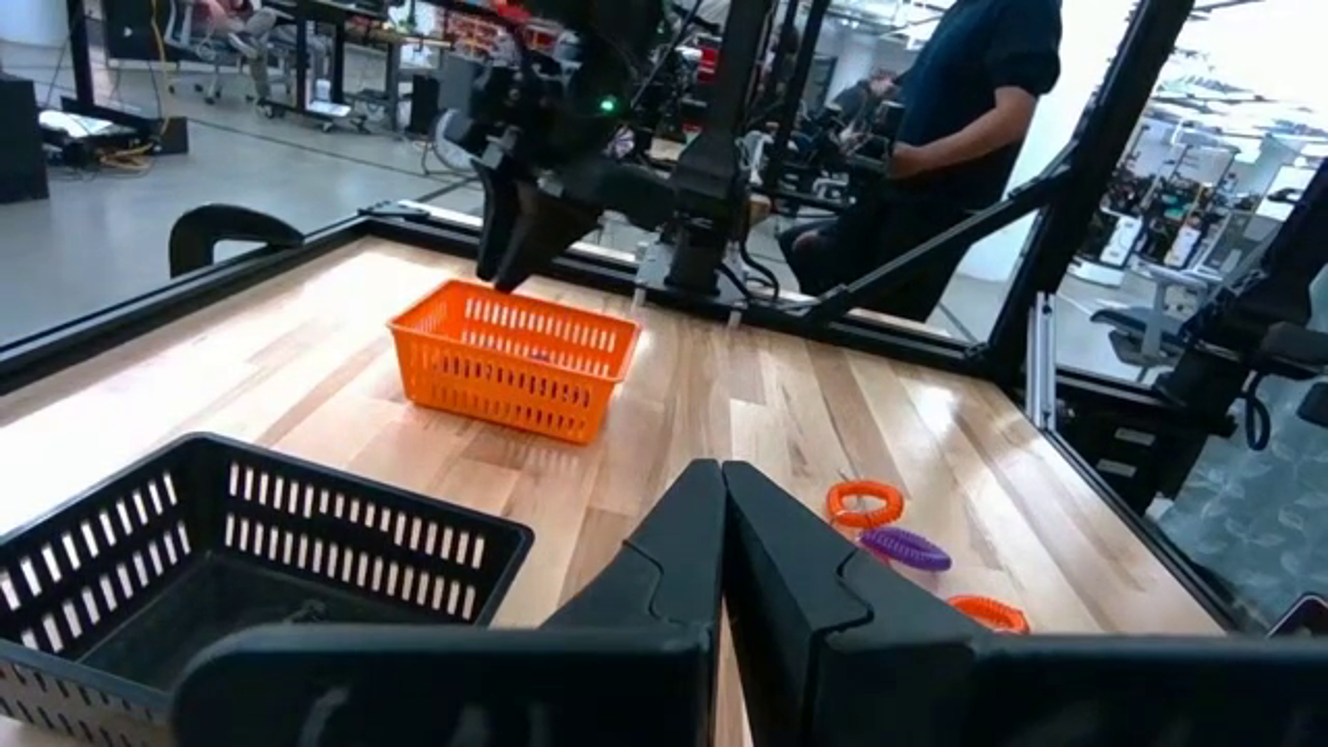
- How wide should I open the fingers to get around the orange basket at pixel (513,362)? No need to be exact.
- That'd be about 14 cm.
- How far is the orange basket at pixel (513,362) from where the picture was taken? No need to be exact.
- Looks like 42 cm.
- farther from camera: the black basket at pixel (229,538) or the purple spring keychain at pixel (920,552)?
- That would be the purple spring keychain.
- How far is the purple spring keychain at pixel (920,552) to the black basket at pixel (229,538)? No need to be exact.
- Close to 36 cm.
